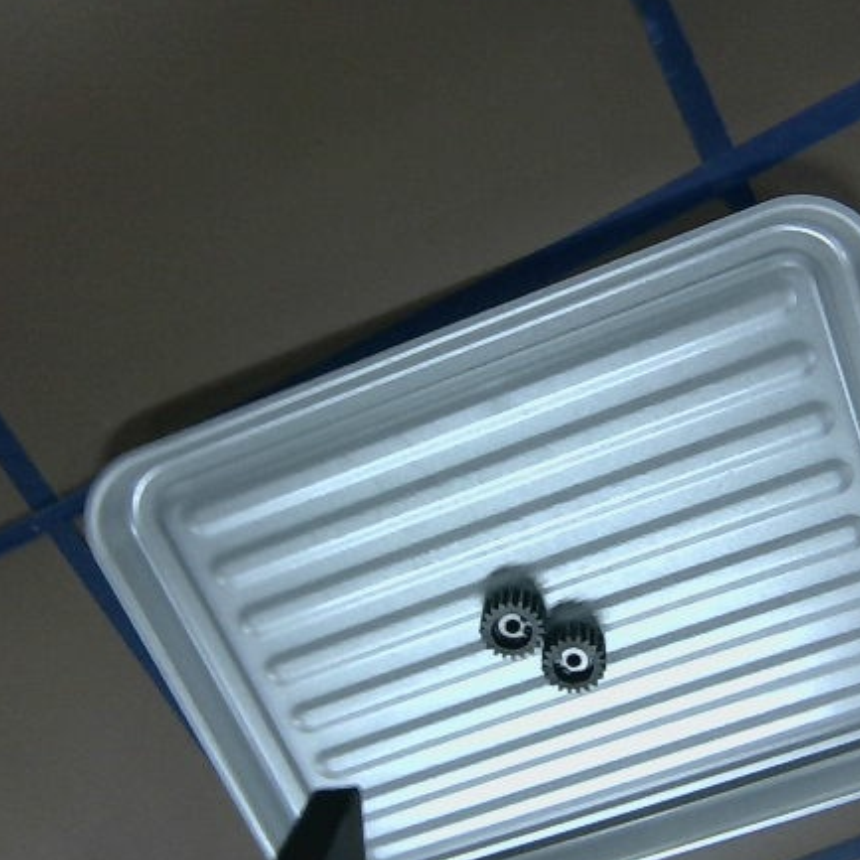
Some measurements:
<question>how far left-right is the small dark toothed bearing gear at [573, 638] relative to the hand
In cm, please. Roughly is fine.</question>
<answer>1 left</answer>
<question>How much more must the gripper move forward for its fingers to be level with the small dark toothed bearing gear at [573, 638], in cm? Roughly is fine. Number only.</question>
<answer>14</answer>
